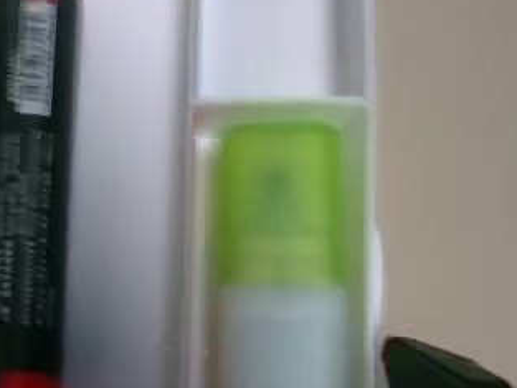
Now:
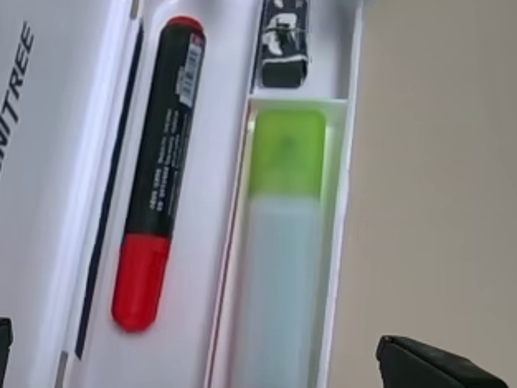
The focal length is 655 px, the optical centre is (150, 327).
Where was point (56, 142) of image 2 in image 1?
out of view
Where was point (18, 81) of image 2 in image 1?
out of view
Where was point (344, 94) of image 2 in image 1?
[356, 87]
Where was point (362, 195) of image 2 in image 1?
[401, 258]
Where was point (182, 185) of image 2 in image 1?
[101, 265]
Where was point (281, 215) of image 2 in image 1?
[280, 319]
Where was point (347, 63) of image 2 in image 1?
[353, 27]
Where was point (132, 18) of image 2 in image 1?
out of view
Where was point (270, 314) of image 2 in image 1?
out of view
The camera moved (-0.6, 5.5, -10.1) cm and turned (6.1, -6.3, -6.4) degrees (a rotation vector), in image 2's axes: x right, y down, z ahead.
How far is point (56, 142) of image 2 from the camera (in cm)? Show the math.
Match in image 1: out of view, so can't triangulate
Depth by eye: about 22.9 cm
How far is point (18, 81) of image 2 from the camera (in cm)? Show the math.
Match in image 1: out of view, so can't triangulate
Depth by eye: about 20.8 cm
